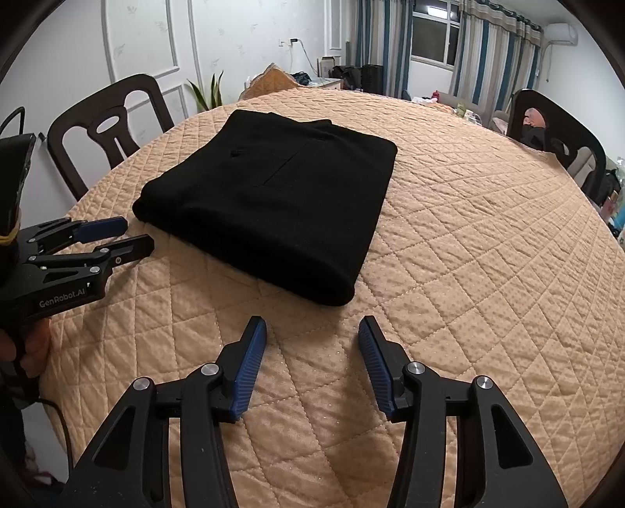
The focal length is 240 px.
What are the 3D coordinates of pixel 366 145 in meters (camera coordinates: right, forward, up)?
(0.058, 0.222, 0.120)

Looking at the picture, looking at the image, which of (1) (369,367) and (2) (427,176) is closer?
(1) (369,367)

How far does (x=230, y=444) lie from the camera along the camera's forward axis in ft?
0.280

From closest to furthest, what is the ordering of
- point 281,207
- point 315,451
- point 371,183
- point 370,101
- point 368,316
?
point 315,451 < point 368,316 < point 281,207 < point 371,183 < point 370,101

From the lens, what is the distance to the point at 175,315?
5.02 inches

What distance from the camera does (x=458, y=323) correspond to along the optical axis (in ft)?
0.383

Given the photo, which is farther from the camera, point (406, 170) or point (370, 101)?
point (370, 101)

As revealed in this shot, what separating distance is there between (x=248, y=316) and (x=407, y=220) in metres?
0.132

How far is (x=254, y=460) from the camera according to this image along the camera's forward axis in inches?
3.19

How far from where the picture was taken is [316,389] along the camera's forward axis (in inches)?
4.07

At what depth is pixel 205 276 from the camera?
145 mm

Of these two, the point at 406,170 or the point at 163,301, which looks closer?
the point at 163,301

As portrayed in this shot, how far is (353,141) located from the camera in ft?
0.734

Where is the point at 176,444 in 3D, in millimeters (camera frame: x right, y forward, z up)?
(-66, 80, -90)

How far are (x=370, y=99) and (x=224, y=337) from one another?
53.5 centimetres

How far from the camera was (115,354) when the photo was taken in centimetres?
10.8

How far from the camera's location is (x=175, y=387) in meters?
0.070

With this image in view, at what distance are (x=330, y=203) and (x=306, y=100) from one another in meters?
0.375

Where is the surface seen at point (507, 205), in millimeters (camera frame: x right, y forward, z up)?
(215, 192, 63)

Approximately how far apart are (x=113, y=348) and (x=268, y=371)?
107 mm

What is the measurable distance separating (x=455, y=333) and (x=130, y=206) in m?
0.303

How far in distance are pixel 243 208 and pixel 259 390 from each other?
0.114 meters

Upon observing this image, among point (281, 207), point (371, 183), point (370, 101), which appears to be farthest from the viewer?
point (370, 101)
